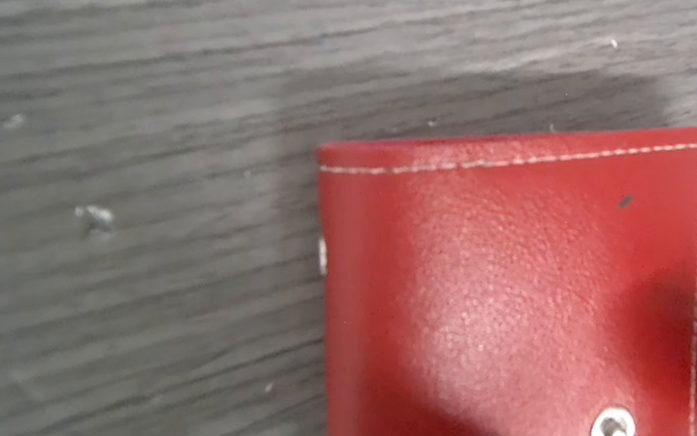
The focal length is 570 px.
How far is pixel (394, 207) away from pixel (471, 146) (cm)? 1.5 cm
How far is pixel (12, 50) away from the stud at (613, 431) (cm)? 10.7 cm
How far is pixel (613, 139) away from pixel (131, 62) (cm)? 7.5 cm
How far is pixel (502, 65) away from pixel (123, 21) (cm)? 6.0 cm
